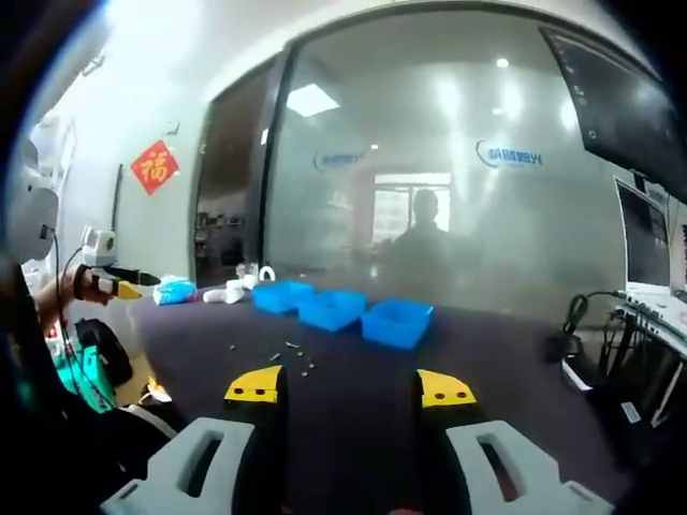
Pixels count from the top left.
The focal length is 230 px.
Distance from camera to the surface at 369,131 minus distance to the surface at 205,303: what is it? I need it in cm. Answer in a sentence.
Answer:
The front-to-back separation from the surface at 205,303 back to the surface at 369,131 is 19.7 centimeters.
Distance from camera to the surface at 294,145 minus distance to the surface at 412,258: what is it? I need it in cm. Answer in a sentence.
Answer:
The front-to-back separation from the surface at 412,258 back to the surface at 294,145 is 18.5 centimeters.
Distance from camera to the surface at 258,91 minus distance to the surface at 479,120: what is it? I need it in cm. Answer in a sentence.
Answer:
The front-to-back separation from the surface at 479,120 back to the surface at 258,91 is 51.6 centimeters.
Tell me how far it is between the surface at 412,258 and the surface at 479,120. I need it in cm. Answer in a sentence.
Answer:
The 3D distance between the surface at 412,258 and the surface at 479,120 comes to 55.1 centimeters.
